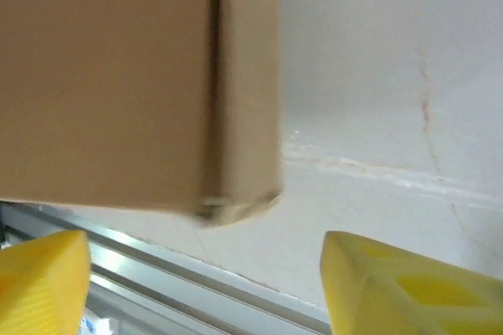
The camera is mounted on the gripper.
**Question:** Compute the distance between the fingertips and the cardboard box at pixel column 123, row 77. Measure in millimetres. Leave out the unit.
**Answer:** 73

